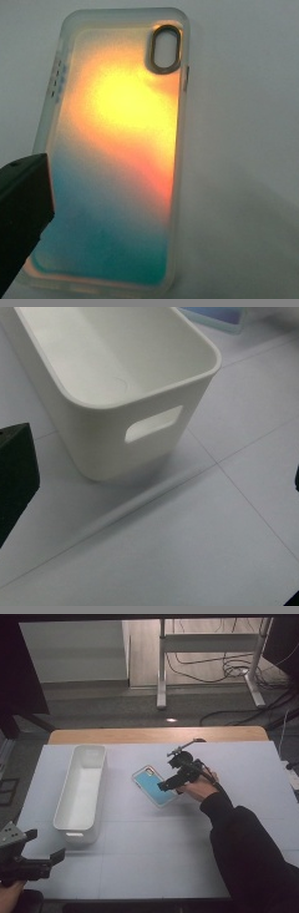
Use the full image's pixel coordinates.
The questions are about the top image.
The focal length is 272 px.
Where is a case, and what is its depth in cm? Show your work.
Pixel: (118, 154)
Edge pixels: (35, 147), (180, 156)
Size in pixels = sqrt((180 - 35)^2 + (156 - 147)^2) = 145 px
True size: about 7.6 cm
Distance from the camera = focal length * true size / size in pixels = 272 * 7.6 / 145 = 14.3 cm
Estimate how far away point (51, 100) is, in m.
0.150
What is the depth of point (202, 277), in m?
0.117
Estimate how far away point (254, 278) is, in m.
0.115
